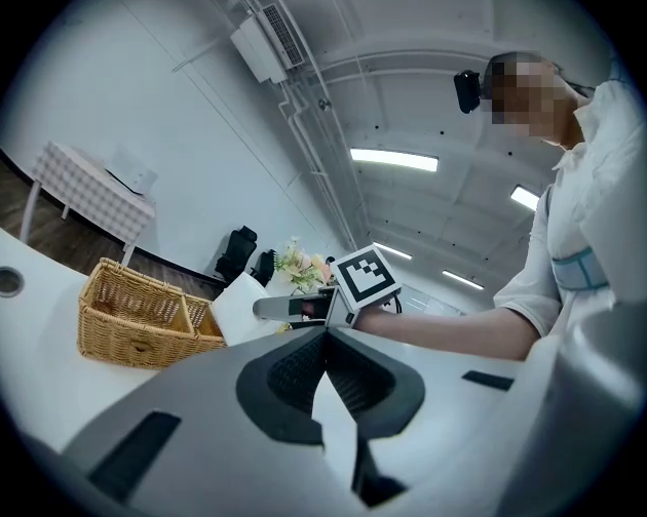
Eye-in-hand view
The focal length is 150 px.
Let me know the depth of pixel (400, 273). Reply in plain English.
Relative to the camera, pixel (400, 273) sits at a depth of 490.2 cm.

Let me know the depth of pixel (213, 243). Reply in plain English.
Relative to the camera, pixel (213, 243) sits at a depth of 208.6 cm.

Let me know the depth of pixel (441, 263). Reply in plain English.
Relative to the camera, pixel (441, 263) sits at a depth of 436.2 cm.

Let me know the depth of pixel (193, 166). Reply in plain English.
Relative to the camera, pixel (193, 166) sits at a depth of 144.2 cm.

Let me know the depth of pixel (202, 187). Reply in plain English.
Relative to the camera, pixel (202, 187) sits at a depth of 165.7 cm.

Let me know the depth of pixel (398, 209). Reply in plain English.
Relative to the camera, pixel (398, 209) sits at a depth of 378.7 cm.

